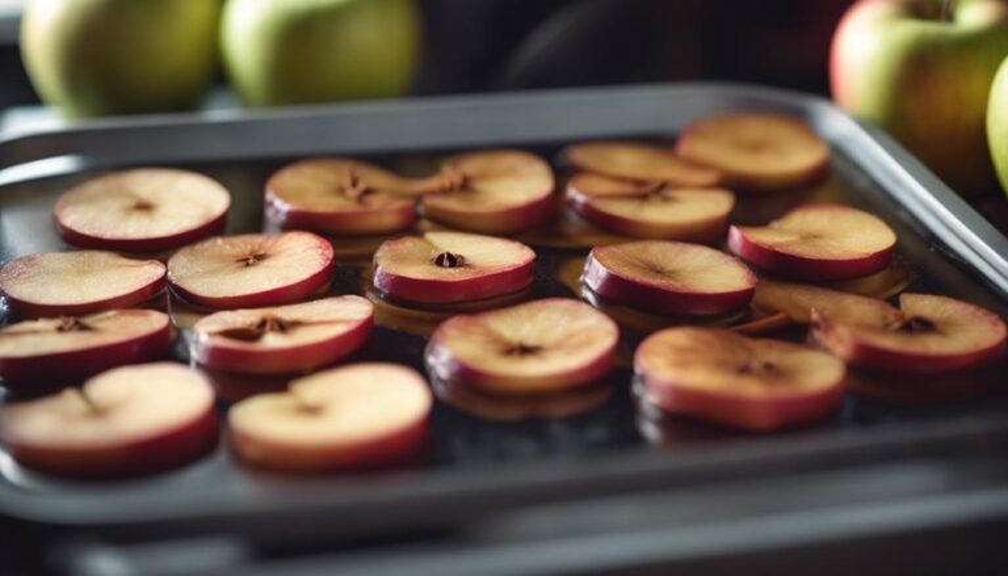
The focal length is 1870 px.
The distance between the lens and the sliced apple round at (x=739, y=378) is 25 inches.
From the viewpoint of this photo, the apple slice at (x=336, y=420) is 24 inches away.
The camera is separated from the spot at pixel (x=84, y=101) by 36 inches.
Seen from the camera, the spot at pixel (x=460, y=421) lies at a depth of 25 inches.
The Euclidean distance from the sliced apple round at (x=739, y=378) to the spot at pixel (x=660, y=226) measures 6 inches.
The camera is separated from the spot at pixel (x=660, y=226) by 30 inches.
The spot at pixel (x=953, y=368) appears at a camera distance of 26 inches.
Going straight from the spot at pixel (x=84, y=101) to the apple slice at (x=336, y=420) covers 14 inches.
